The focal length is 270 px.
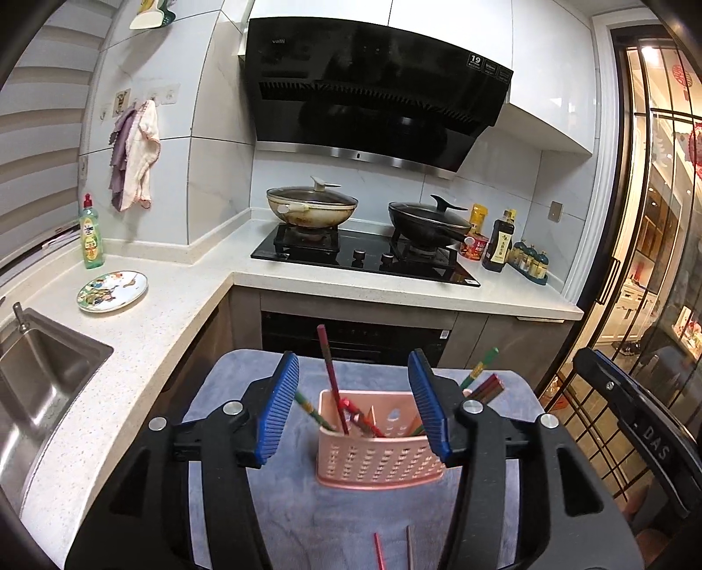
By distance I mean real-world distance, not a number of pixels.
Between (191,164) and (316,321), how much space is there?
564mm

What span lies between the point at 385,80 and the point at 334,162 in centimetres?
47.5

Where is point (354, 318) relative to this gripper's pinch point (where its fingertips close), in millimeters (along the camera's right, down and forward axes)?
(8, 62, 629)

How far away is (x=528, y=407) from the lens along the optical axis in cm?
43.2

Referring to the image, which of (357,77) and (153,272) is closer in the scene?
(153,272)

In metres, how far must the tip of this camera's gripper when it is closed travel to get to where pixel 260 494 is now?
0.291

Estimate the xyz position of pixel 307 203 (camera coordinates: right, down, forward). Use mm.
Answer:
(-132, -240, 765)

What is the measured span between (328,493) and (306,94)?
3.552 ft

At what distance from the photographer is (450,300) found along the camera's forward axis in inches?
29.16

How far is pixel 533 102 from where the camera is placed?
63.5 cm

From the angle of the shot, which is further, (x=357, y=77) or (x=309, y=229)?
(x=309, y=229)

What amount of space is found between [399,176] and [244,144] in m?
0.681

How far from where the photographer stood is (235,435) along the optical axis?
2.63 inches

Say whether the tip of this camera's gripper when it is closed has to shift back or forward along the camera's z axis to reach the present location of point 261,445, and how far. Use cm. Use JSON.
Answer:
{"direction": "back", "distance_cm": 6.5}

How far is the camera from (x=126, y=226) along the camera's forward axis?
23.36 inches

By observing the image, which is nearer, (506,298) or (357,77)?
(357,77)

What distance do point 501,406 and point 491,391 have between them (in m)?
0.313

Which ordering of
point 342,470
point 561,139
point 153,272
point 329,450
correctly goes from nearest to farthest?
point 329,450, point 342,470, point 153,272, point 561,139

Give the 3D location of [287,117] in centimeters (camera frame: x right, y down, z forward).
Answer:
(-25.0, -64.8, 88.4)

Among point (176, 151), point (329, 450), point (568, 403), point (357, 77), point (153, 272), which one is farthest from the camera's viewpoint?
point (568, 403)

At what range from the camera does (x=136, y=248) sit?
61.5 centimetres

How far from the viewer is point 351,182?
113.8cm

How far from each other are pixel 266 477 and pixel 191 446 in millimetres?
309

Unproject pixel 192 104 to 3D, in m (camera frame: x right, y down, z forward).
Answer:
(-0.401, -0.454, 0.477)

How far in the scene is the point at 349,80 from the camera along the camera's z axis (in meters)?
0.677

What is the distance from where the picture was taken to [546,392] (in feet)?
3.388

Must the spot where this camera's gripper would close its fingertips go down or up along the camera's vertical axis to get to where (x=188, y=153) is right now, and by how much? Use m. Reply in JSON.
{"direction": "up", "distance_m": 0.367}
